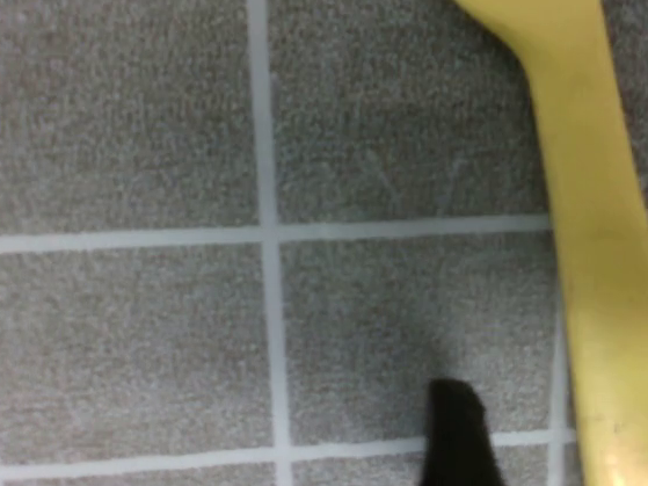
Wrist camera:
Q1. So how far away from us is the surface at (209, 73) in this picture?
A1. 117 millimeters

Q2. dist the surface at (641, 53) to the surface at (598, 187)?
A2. 30 millimeters

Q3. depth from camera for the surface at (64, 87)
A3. 114 millimeters

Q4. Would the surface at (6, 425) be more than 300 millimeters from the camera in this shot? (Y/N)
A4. N

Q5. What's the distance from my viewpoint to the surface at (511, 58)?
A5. 115 millimeters

